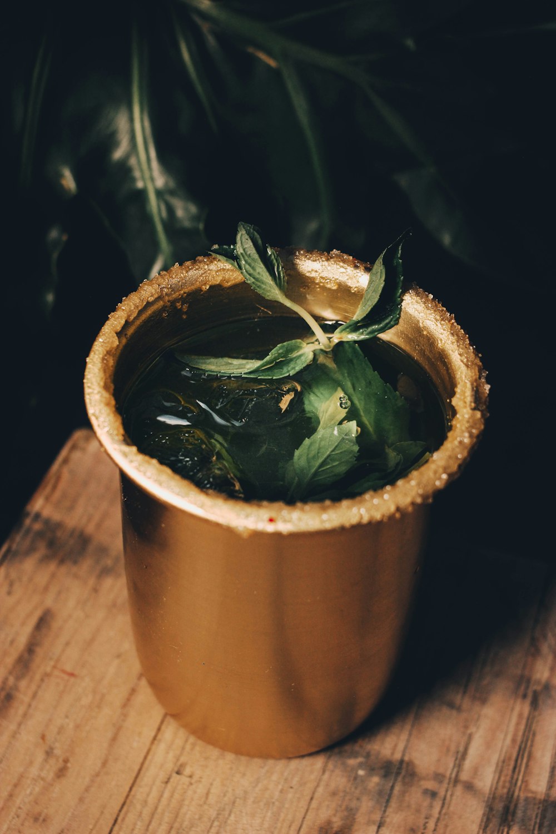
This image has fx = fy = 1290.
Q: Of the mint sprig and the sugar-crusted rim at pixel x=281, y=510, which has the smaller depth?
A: the sugar-crusted rim
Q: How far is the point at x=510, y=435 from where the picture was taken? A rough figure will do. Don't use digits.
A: forty-six centimetres
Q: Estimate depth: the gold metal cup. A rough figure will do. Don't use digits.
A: twenty-nine centimetres
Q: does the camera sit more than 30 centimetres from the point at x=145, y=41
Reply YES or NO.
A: YES
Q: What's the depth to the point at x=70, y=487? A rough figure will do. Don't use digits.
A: forty centimetres
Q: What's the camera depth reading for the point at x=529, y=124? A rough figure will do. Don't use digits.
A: thirty-seven centimetres
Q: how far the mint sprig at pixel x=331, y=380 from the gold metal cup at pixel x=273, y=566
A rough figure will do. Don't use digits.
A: five centimetres
